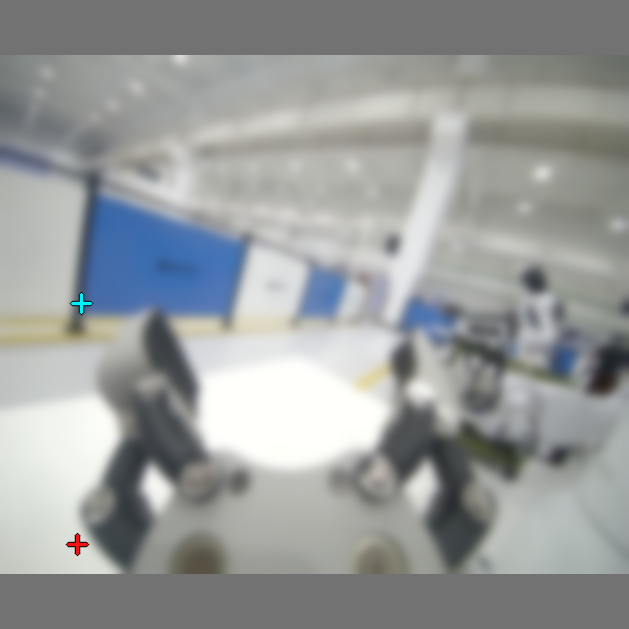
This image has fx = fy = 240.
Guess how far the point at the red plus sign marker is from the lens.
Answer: 0.22 metres.
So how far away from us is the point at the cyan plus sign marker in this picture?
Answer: 1.69 metres.
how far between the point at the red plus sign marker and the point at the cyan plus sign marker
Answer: 2.06 metres.
